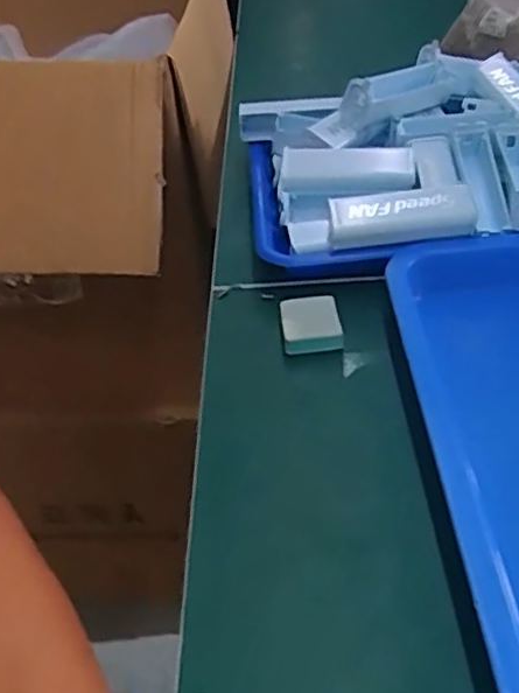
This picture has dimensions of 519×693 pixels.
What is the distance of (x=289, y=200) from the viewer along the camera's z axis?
1.797 ft

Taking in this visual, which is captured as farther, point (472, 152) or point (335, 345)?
point (472, 152)

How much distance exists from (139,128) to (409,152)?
0.733 feet

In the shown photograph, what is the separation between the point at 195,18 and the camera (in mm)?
751

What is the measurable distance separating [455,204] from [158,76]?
27.8 centimetres

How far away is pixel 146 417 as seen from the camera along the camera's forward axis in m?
0.86

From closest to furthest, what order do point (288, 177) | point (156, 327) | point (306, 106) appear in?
point (288, 177)
point (306, 106)
point (156, 327)

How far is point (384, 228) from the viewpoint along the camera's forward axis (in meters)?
0.49

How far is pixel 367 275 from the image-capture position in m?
0.51

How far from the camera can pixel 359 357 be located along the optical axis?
0.46 m

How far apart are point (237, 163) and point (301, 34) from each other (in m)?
0.78

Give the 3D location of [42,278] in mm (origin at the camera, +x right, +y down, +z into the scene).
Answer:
(-180, -58, 601)

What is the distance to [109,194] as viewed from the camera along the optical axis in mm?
594

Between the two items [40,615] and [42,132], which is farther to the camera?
[42,132]

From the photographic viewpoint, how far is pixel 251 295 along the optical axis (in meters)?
0.52

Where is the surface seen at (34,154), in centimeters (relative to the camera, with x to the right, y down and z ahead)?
(-19.0, -16.3, 60.8)

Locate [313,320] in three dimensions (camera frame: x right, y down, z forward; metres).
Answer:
(0.036, -0.018, 0.467)

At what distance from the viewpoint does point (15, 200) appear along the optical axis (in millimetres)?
606

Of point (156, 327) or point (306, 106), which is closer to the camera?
point (306, 106)

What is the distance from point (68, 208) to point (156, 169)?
0.08m

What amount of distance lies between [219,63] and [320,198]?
36.9 centimetres

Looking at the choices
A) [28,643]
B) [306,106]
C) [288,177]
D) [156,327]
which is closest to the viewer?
[28,643]
